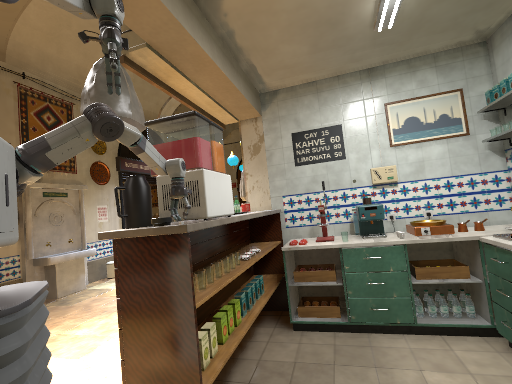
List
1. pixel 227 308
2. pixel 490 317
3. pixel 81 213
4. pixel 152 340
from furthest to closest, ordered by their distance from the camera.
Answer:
pixel 81 213 → pixel 490 317 → pixel 227 308 → pixel 152 340

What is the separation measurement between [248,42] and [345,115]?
4.639ft

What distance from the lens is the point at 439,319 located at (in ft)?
7.735

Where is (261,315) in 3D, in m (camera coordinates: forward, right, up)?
(3.149, 0.066, -1.477)

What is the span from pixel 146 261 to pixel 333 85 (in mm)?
2859

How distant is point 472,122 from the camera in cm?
272.8

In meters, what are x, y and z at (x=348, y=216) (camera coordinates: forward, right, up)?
(3.048, 1.071, -0.284)

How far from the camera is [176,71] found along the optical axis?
6.840ft

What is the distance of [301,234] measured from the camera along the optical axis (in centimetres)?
319.7

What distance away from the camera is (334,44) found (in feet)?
8.227

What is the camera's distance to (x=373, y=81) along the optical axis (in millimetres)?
3016

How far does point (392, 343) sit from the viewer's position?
2266 mm

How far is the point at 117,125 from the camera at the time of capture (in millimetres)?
877

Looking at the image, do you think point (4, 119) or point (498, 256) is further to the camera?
point (4, 119)

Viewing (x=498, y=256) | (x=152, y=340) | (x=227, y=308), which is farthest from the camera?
(x=498, y=256)

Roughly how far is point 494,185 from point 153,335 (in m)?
3.302

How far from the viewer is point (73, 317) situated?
3.780 meters

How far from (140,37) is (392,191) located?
2.765m

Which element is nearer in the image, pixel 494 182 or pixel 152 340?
pixel 152 340

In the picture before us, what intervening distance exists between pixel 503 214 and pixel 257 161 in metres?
2.639

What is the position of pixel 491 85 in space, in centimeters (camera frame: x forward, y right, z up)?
(269.1, 240.6, 108.8)

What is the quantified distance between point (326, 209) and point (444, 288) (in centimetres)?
143.1
